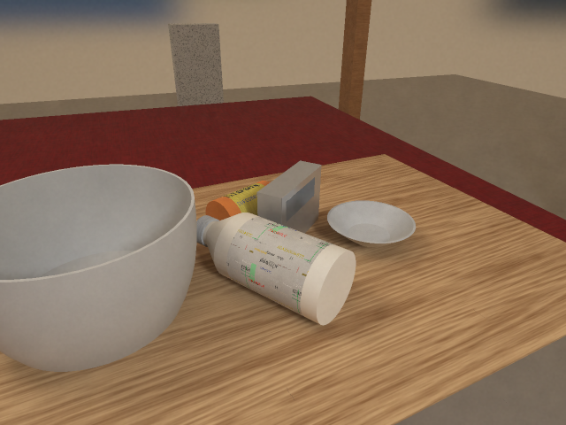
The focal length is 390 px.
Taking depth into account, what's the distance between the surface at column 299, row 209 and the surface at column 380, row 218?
10.8 cm.

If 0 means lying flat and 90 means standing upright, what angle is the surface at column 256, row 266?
67°.

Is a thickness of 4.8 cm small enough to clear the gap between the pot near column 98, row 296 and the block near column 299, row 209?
Yep.

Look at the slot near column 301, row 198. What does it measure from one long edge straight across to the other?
2.4 cm.

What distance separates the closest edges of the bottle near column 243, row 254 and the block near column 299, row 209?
0.6 cm.

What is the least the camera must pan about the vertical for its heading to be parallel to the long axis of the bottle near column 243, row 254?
54°.

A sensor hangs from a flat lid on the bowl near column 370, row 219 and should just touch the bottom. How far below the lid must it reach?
1.8 cm.

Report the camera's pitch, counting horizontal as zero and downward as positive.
28°.

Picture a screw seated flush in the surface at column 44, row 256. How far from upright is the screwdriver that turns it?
71°.

